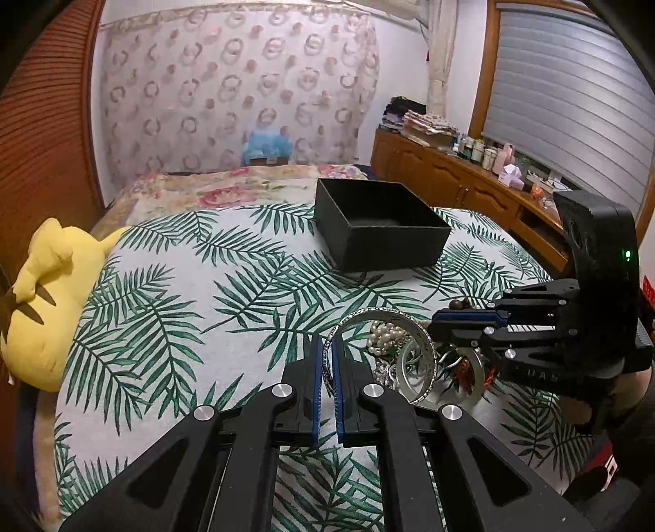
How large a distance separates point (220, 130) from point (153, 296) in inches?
76.41

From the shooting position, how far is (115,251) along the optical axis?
0.236 meters

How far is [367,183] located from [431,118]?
178.7 centimetres

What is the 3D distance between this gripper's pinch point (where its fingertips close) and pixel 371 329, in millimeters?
85

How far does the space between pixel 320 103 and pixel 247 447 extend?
222.1 centimetres

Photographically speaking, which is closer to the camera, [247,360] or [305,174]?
[247,360]

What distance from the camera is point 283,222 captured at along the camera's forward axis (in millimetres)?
322

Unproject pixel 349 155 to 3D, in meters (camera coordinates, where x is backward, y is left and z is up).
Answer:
(-2.067, -0.199, 1.109)

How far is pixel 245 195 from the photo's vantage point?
1049mm

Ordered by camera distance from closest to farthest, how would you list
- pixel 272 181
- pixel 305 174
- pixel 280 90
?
pixel 272 181 → pixel 305 174 → pixel 280 90

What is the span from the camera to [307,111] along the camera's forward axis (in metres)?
1.733

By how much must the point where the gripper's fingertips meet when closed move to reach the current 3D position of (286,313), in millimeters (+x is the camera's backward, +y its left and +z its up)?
(-82, 35, 5)

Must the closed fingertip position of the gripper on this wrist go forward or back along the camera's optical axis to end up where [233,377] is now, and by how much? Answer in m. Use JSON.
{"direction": "forward", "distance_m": 0.030}

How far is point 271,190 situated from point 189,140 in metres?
1.140

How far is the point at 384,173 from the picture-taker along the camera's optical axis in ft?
6.752

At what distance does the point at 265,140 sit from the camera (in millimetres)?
1759

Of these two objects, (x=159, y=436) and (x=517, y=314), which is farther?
(x=517, y=314)

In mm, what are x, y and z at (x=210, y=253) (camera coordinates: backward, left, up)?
(-258, 130, 29)

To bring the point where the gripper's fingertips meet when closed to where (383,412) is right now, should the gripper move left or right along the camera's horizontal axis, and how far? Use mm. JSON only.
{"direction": "right", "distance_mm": 17}

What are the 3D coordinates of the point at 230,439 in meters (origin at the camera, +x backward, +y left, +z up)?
(-0.063, 0.030, -0.050)

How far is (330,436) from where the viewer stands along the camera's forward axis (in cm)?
14.0

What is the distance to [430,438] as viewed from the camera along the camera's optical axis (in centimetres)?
6.3

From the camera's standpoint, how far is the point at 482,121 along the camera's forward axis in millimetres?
1408

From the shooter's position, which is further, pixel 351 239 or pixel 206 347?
pixel 351 239

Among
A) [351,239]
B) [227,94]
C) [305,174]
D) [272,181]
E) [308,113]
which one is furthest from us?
[308,113]

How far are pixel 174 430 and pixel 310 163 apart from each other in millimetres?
2225

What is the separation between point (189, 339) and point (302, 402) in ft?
0.469
